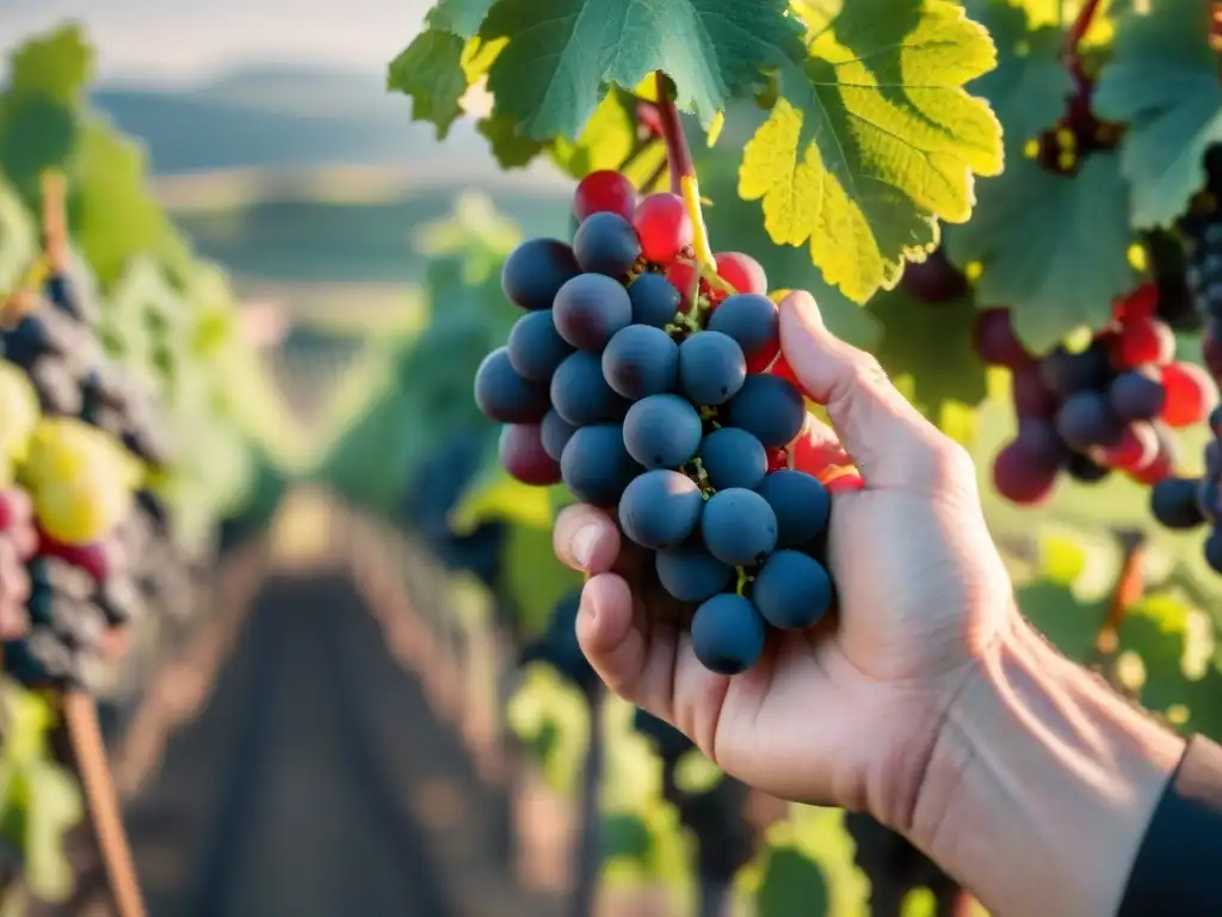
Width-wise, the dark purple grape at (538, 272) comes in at 2.2 cm.
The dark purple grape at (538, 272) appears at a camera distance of 46.3 cm.
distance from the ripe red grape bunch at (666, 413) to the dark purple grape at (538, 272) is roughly 6.0 cm
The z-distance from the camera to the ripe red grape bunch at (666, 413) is 43.1 cm.
